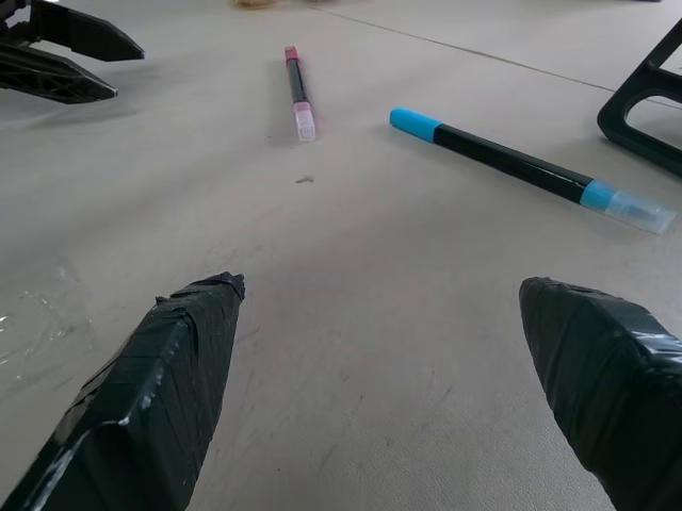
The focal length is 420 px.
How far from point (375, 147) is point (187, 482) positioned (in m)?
0.179

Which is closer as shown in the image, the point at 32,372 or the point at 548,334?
the point at 548,334

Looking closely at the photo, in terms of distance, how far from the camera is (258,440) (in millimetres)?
111

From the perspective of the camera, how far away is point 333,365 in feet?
0.413

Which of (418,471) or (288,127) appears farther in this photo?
(288,127)

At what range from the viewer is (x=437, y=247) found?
0.159m

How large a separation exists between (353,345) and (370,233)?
0.173 feet

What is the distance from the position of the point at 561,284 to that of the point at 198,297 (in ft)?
0.241

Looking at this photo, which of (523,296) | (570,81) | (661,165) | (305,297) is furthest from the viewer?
(570,81)

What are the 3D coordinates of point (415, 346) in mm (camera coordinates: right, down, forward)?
(24, 28, 129)

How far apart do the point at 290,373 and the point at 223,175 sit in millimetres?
114

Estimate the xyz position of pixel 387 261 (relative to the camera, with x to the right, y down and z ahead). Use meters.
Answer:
(0.019, 0.002, 0.156)

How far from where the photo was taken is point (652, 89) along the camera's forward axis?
0.671 feet

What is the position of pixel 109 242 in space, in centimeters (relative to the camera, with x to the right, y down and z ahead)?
(-9.2, -0.6, 17.0)

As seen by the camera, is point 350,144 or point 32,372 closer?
point 32,372

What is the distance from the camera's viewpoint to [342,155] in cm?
20.9

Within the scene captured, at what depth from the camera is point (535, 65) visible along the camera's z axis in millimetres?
284

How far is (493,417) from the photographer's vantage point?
0.364ft

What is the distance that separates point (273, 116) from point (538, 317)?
19.6cm

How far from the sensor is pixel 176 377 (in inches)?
2.55

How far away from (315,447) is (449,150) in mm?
158

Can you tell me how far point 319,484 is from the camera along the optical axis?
10.2 cm

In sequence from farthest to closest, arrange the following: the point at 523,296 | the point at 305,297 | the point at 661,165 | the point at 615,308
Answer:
1. the point at 661,165
2. the point at 305,297
3. the point at 523,296
4. the point at 615,308
